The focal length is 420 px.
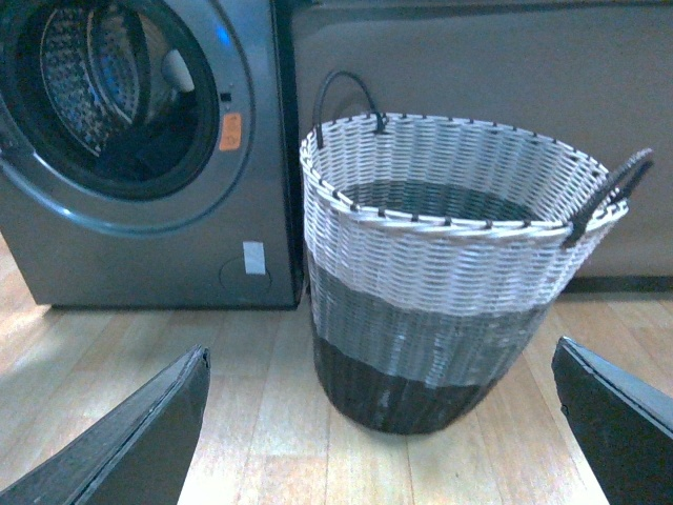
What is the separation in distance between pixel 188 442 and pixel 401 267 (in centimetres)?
41.6

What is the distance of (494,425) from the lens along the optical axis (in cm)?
72.6

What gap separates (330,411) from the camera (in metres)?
0.749

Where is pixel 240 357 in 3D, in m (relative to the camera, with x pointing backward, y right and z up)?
(-0.854, -0.198, -0.203)

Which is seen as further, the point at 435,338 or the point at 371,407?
the point at 371,407

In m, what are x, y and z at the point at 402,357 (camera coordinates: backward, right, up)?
(-0.580, 0.090, -0.138)

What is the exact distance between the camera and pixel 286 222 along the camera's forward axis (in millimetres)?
805

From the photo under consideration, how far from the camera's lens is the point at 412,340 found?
55.4 cm

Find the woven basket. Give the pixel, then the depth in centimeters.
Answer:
(443, 273), 47.7 centimeters

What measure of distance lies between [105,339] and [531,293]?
84.7cm

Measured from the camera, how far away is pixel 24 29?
0.701m

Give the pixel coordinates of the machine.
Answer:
(138, 242)

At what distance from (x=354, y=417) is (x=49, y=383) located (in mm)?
604

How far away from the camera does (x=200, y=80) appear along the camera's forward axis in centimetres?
69.8

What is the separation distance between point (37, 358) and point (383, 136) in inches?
32.55

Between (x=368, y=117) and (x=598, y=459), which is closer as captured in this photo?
(x=598, y=459)

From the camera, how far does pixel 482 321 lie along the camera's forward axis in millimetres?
516

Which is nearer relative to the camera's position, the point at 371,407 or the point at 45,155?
the point at 371,407

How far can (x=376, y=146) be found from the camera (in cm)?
76.4
